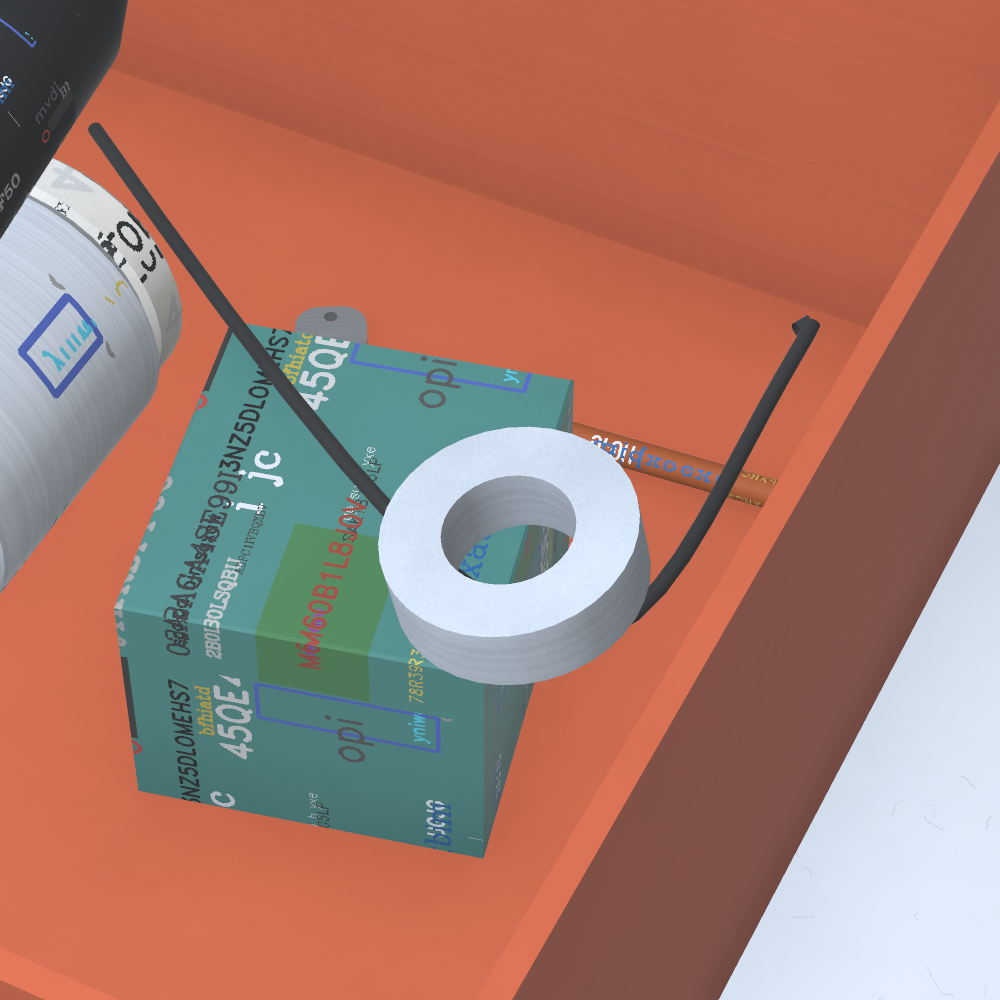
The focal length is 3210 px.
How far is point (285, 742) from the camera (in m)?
0.812
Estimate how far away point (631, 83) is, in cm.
93.3
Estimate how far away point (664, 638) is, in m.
0.879
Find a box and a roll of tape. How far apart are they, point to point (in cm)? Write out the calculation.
Box: at (305, 607), depth ≈ 78.6 cm
Roll of tape: at (541, 607), depth ≈ 73.0 cm
Difference in the image plane ≈ 5.7 cm
Depth difference = 78.6 - 73.0 = 5.6 cm
Distance = √(difference in the image plane² + depth difference²) = √(5.7² + 5.6²) = 8.0 cm
